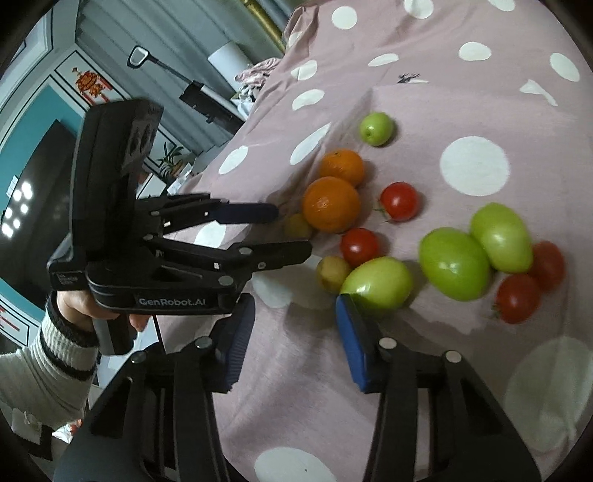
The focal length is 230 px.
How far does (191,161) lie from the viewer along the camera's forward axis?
7.054ft

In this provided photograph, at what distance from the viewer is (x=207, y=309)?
0.327 ft

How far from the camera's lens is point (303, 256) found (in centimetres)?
15.2

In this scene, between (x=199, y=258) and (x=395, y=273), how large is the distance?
4.23 inches

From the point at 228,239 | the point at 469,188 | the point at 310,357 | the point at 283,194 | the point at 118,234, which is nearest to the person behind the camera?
the point at 118,234

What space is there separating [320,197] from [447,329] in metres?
0.129

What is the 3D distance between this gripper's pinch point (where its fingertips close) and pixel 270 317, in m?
0.032

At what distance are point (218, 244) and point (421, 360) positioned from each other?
25.8 centimetres

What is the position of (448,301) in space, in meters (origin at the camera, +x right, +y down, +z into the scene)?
(0.093, 0.037, 0.114)

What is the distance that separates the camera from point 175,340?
22.9 centimetres

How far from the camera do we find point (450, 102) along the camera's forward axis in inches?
6.65

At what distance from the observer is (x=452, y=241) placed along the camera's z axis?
105 mm

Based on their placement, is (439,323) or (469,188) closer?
(439,323)

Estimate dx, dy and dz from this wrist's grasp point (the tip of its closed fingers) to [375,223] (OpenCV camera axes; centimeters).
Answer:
(6.2, -5.1, 4.7)

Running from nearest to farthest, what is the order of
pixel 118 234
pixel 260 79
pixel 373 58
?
pixel 118 234
pixel 373 58
pixel 260 79

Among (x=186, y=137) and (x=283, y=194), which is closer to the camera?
(x=283, y=194)

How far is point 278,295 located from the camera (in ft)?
0.500

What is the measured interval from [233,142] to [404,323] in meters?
0.472

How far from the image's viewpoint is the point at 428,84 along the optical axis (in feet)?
0.603

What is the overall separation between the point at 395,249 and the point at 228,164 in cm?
35.0

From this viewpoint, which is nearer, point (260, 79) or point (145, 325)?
point (145, 325)

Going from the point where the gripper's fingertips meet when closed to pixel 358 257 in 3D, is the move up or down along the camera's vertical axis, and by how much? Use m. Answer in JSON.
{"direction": "up", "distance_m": 0.026}

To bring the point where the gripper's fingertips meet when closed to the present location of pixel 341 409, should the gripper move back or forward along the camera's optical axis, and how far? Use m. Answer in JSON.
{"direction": "back", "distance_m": 0.029}

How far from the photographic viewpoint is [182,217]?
163mm

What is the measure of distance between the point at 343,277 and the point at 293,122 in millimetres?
304

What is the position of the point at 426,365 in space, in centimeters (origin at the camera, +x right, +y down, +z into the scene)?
(4.7, 4.5, 6.4)

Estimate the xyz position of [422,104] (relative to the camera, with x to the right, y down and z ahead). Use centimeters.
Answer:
(14.1, -15.4, 19.3)
